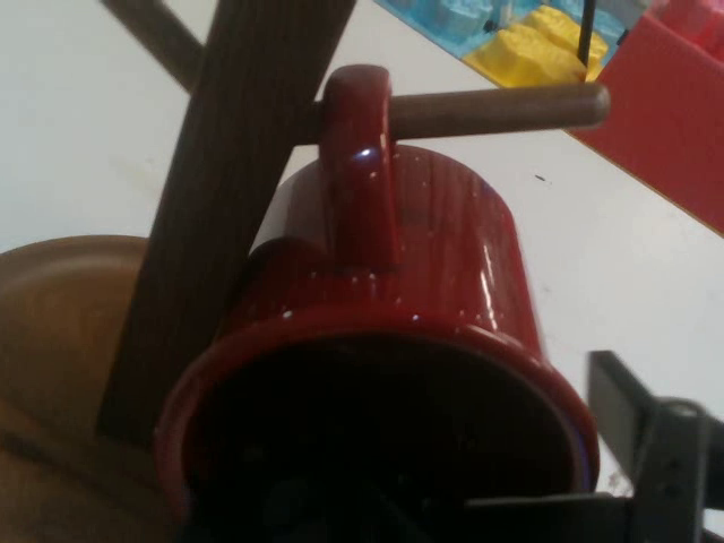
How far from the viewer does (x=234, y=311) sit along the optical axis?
15.3 cm

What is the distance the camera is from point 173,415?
5.88 inches

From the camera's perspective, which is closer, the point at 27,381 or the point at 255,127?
the point at 255,127

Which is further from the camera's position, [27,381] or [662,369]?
[662,369]

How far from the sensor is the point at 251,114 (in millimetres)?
138

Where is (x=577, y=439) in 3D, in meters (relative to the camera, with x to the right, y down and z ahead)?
(0.046, 0.036, 0.146)

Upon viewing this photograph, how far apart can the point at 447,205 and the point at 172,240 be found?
2.62 inches

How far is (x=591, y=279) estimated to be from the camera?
0.42 meters

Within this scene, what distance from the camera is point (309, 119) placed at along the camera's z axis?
0.465 feet

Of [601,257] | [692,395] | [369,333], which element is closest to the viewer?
[369,333]

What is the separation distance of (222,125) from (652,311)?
35.9 centimetres

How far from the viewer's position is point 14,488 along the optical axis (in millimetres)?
194

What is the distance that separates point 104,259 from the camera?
25.0 cm

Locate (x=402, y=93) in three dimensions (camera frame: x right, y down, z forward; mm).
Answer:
(28, -128, 493)

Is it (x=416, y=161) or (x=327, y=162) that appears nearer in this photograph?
(x=327, y=162)

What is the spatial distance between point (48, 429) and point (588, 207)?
0.39 meters

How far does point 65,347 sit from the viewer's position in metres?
0.23

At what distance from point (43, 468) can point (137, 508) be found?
2.9 cm

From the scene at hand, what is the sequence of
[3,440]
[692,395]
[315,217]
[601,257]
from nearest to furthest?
[315,217], [3,440], [692,395], [601,257]

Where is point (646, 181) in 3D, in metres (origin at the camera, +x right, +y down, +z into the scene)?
(0.333, -0.105, 0.810)

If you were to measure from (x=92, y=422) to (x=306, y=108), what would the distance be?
0.13 meters

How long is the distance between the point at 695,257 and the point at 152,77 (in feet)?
1.28

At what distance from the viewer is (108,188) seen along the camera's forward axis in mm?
309
